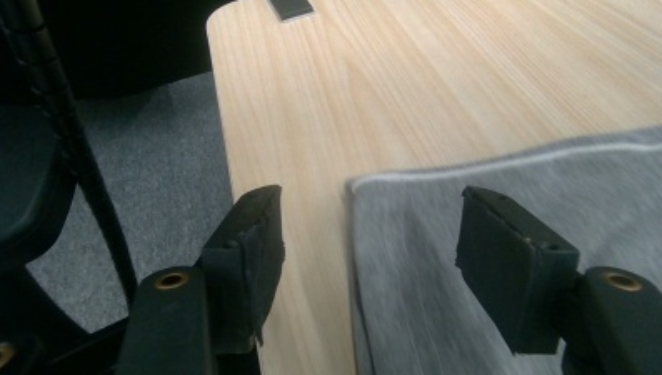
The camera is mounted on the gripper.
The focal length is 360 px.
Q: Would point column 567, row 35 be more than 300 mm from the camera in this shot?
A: Nope.
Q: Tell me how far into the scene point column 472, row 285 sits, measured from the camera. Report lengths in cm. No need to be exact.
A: ~9 cm.
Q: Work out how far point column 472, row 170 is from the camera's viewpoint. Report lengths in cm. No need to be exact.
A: ~14 cm.
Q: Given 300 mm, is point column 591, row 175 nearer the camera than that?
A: Yep.
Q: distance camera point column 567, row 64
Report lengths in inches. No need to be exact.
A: ~7 in.
